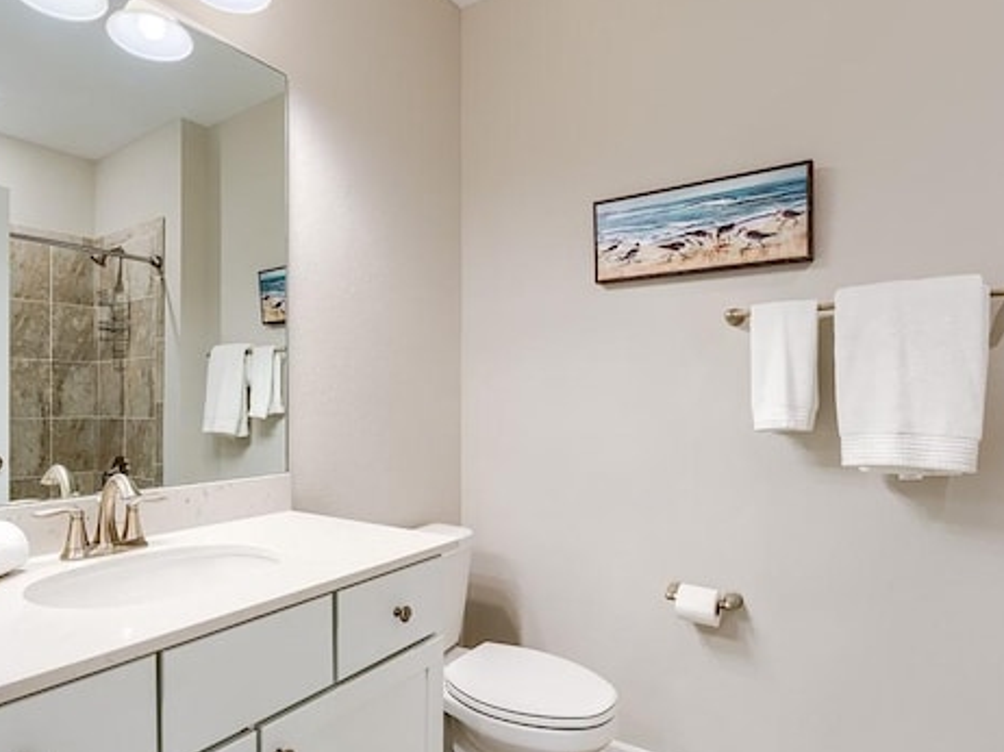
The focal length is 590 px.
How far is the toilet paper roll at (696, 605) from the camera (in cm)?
163.1
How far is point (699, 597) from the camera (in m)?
1.631
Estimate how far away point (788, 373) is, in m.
1.498
